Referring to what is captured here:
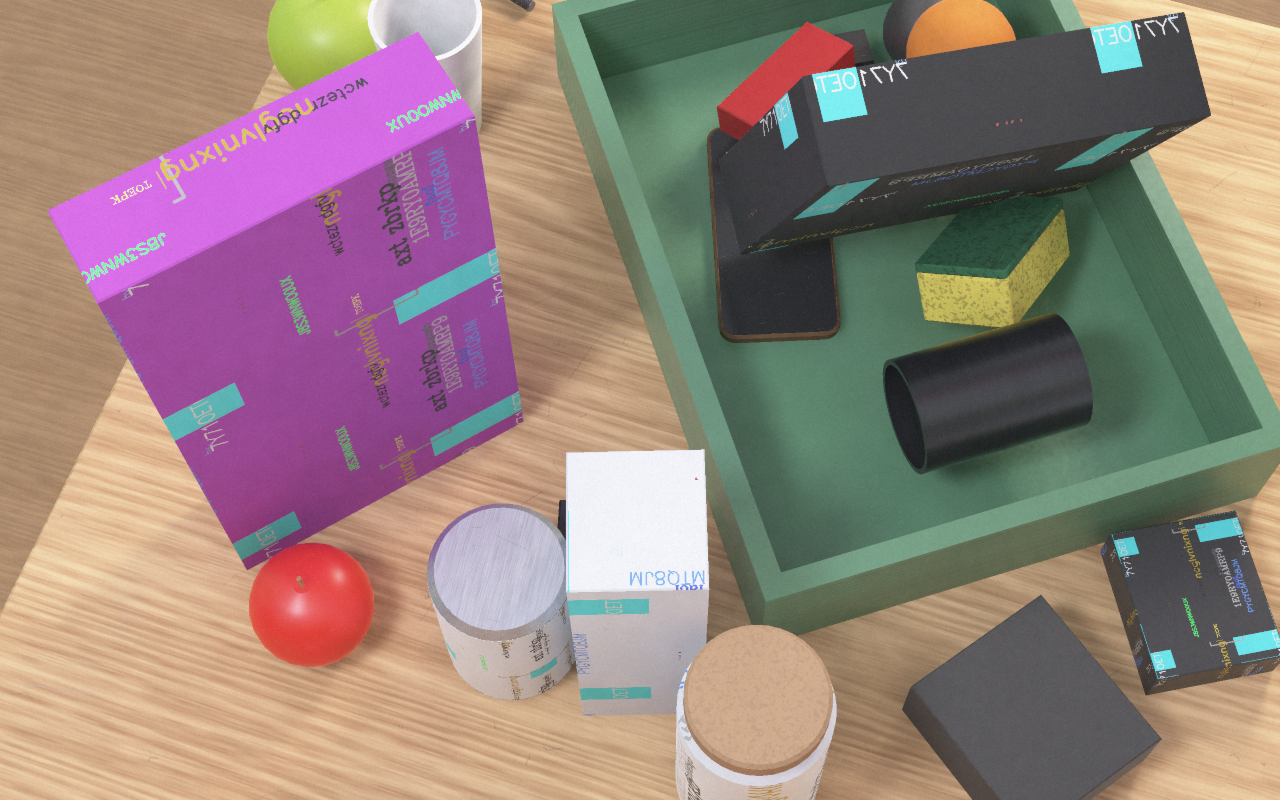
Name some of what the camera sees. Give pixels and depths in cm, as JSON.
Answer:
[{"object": "sponge", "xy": [993, 262], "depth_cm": 107.4}, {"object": "can", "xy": [503, 600], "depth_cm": 96.2}]

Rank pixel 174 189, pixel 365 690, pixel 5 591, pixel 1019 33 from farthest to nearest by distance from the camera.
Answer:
1. pixel 5 591
2. pixel 1019 33
3. pixel 365 690
4. pixel 174 189

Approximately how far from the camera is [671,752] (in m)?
1.040

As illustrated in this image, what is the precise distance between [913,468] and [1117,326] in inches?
6.91

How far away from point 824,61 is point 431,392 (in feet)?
1.092

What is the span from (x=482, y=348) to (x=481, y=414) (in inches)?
2.93

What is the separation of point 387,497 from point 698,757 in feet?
0.952

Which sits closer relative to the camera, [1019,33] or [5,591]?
[1019,33]

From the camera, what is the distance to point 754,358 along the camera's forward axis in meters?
1.139

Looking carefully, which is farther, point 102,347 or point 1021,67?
point 102,347

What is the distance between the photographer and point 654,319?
3.639 ft

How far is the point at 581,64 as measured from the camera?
3.754 ft

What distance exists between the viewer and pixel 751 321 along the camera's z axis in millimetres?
1140

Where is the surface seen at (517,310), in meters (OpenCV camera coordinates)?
(-0.074, -0.054, 1.158)

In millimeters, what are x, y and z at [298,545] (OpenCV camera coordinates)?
(-185, 79, 1041)

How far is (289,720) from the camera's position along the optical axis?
3.446 feet

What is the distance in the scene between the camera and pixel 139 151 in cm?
225.1

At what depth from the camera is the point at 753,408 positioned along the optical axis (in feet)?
3.690
